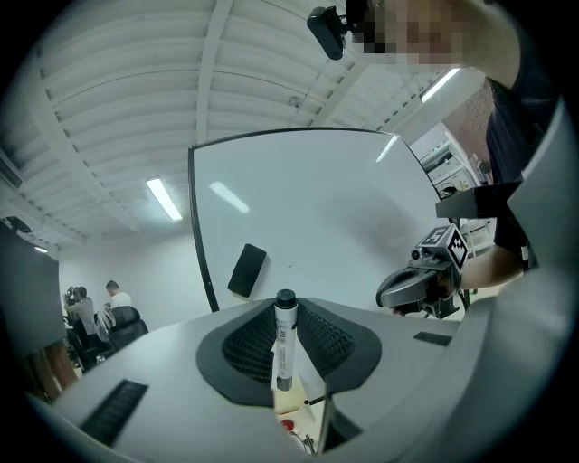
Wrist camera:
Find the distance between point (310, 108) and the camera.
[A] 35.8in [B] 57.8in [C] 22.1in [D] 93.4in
[B] 57.8in
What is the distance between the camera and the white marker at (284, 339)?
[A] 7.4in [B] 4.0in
[B] 4.0in
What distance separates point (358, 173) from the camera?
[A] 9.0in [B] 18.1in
[B] 18.1in
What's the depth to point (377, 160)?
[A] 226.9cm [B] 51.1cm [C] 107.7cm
[B] 51.1cm
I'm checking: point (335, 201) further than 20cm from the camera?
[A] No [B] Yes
[B] Yes
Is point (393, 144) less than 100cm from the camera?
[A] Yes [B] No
[A] Yes
